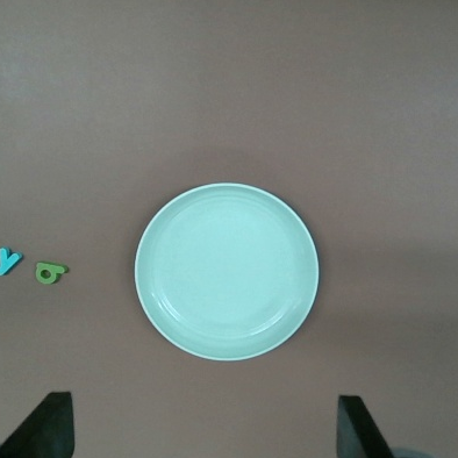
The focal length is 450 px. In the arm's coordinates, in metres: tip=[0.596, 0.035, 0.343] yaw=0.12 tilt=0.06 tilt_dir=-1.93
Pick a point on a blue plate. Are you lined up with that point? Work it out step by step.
Blue plate: at (227, 262)
Spot straight below the gripper: (234, 243)
Error right in the picture ≈ -0.009 m
Error up in the picture ≈ -0.022 m
Picture right, in the arm's axes = (cos(yaw), sin(yaw)) = (cos(0.12), sin(0.12)) = (0.993, 0.120)
Picture up, in the arm's axes = (-sin(yaw), cos(yaw)) = (-0.120, 0.993)
Move = error right · picture right + error up · picture up = -0.009 · (0.993, 0.120) + (-0.022) · (-0.120, 0.993) = (-0.006, -0.023) m
New position = tip + move = (0.596, 0.035) + (-0.006, -0.023) = (0.590, 0.012) m
Length of the move = √((-0.006)² + (-0.023)²) = 0.024 m
Lined up (within 0.02 m)? 0.024 ≥ 0.02, so no
